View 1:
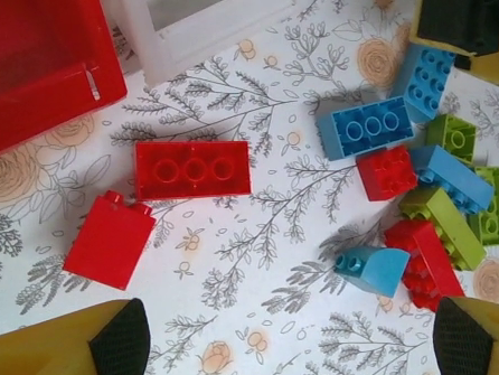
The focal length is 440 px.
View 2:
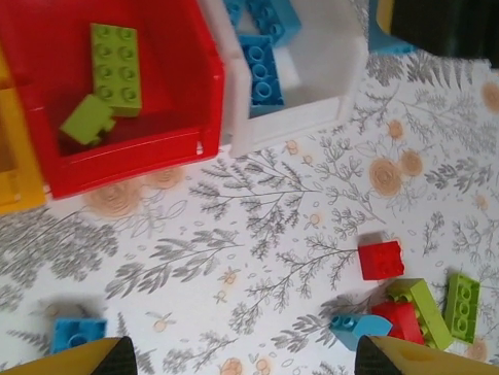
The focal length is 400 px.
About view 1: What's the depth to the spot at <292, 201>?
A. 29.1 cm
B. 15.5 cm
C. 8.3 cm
A.
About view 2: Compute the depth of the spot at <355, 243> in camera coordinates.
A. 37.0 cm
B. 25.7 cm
A.
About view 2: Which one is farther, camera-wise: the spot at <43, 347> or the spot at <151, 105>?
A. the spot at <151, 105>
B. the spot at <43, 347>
A.
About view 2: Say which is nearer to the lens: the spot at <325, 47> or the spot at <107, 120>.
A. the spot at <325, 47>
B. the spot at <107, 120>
B.
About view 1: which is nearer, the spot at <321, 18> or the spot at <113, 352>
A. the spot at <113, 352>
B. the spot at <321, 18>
A.
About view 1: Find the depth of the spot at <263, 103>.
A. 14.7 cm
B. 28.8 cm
B.
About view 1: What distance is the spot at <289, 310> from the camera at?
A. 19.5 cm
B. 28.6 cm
B.
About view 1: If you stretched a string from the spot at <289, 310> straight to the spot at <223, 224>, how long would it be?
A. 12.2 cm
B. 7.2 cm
B.
